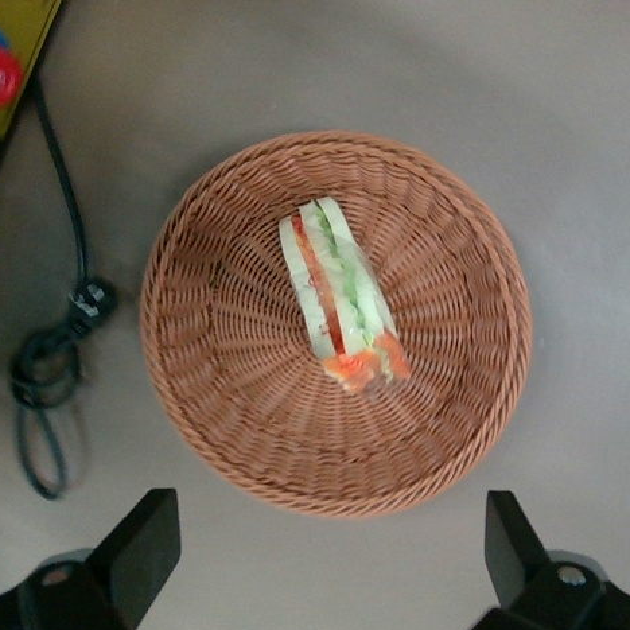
Depth estimate for the sandwich located at (337, 296), please.
(A) 142 centimetres
(B) 33 centimetres
(C) 69 centimetres
B
How wide does the basket located at (225, 403) measure?
(A) 29 centimetres
(B) 15 centimetres
A
Estimate the distance between the camera and the basket located at (225, 403).
(A) 22 centimetres
(B) 45 centimetres
(C) 89 centimetres
(D) 180 centimetres
B
